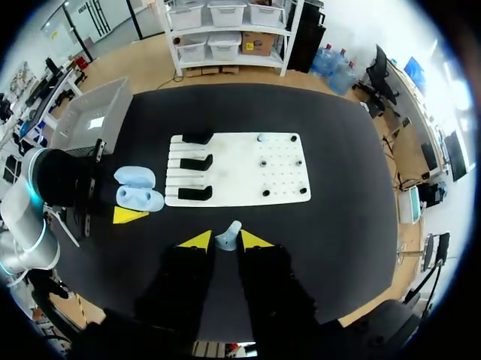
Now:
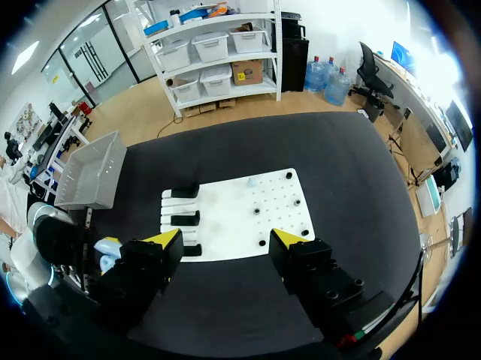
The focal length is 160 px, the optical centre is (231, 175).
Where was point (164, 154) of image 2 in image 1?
[174, 102]
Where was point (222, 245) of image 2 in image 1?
[228, 191]
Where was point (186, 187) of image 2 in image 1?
[198, 133]
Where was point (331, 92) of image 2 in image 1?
[336, 81]
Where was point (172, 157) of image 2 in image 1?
[183, 106]
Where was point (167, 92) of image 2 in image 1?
[172, 50]
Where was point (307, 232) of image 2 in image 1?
[305, 190]
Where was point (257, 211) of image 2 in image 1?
[263, 163]
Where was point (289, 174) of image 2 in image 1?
[294, 137]
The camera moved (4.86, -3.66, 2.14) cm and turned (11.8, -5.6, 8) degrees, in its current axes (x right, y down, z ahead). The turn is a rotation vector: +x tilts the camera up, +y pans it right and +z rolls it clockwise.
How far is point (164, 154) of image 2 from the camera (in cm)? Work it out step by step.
Same point in image 1: (174, 102)
Lens distortion: too large to triangulate
Estimated depth ~ 40.6 cm
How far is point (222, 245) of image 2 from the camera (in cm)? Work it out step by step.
Same point in image 1: (228, 191)
Lens distortion: too large to triangulate
Estimated depth ~ 26.6 cm
